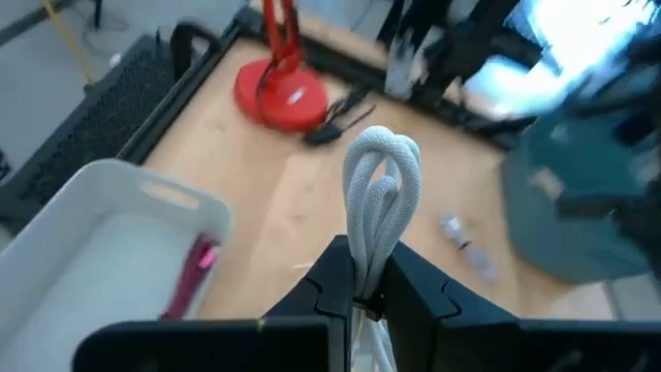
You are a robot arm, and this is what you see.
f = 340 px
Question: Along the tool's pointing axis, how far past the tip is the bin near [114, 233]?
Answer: 20.5cm ahead.

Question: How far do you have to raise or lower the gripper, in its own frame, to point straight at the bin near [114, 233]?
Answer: You'd move 10.2cm down.

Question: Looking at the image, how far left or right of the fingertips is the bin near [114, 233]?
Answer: 23.4cm to the left, roughly.

